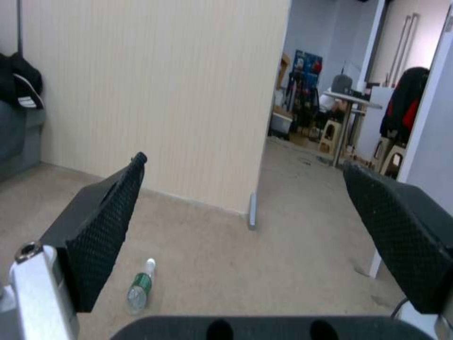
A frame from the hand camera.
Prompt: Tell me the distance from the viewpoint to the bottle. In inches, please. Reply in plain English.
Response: The bottle sits 26.9 inches from the camera.

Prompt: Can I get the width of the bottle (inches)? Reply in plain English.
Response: The width across the bottle works out to 2.2 inches.

